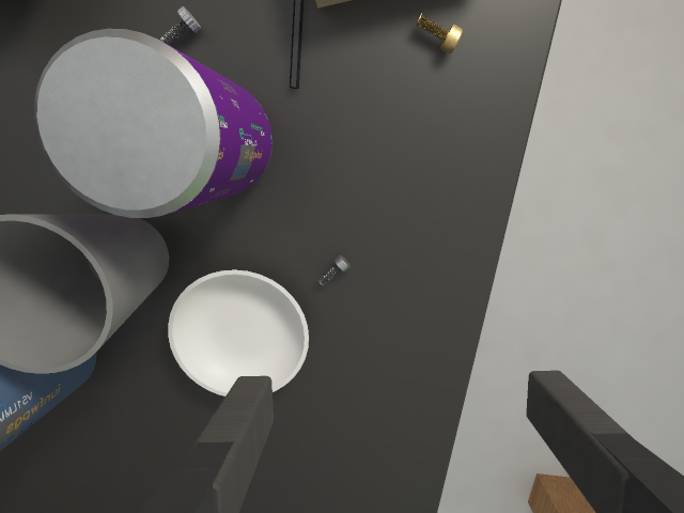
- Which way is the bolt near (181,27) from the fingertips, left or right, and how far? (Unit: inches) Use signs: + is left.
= 4.7
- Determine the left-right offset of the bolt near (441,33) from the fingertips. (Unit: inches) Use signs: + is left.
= -1.5
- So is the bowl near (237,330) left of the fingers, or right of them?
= left
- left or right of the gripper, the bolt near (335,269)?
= left
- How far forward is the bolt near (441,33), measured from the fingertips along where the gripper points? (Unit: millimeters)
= 162
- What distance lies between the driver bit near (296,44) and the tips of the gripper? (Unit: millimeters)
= 227
